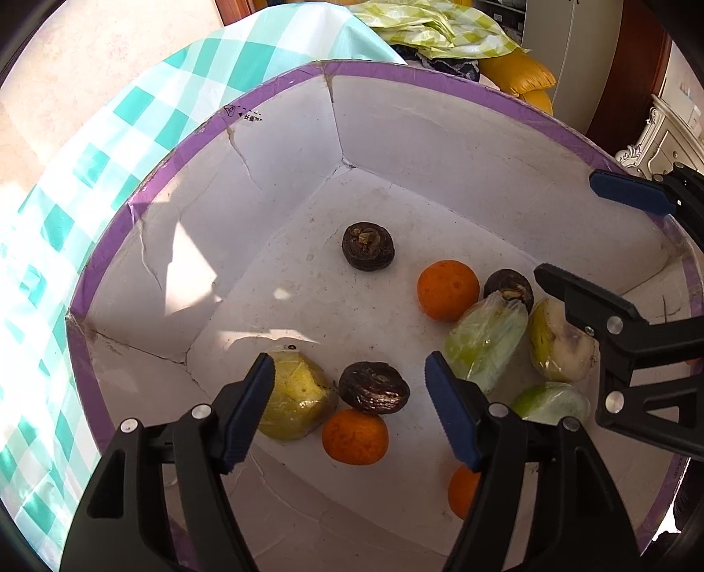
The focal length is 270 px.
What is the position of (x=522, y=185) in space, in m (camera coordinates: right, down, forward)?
(0.119, -0.072, 0.151)

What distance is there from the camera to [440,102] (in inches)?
5.48

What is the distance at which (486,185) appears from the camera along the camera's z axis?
0.567 feet

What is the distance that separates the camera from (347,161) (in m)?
0.24

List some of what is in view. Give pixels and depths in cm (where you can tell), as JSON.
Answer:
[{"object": "teal-and-white checked cloth", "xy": [88, 185]}, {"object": "white box", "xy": [440, 145], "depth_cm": 17.1}]

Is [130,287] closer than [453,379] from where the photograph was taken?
No

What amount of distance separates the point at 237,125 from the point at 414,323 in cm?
18.3

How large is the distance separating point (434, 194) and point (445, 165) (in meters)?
0.04

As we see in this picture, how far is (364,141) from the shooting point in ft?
0.68

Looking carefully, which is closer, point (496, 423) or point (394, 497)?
point (496, 423)

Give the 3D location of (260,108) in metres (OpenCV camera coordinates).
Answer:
(-0.062, -0.125, 0.150)

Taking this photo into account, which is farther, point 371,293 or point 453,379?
point 371,293

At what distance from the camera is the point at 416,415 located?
6.20 inches

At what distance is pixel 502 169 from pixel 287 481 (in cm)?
25.1

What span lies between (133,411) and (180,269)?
10.2 cm

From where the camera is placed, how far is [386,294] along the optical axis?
0.19 m

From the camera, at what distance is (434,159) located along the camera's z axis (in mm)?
184

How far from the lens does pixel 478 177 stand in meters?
0.17
